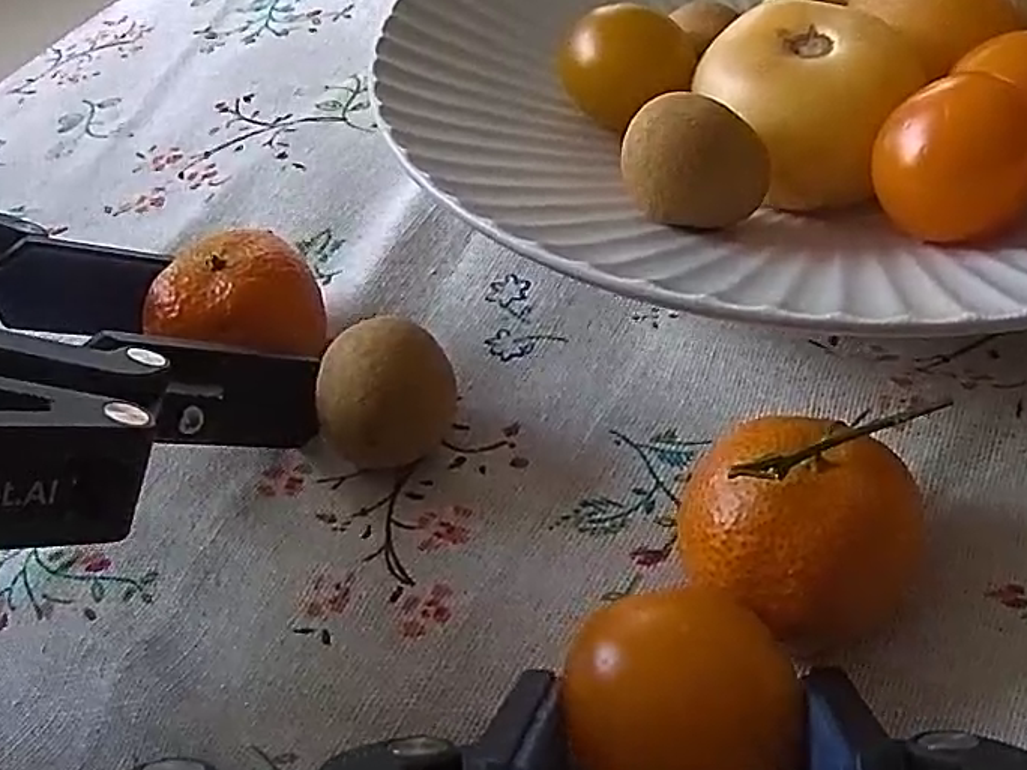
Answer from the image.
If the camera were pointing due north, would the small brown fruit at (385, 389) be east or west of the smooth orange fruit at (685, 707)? west
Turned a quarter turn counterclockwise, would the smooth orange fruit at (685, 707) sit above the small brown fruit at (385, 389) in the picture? yes
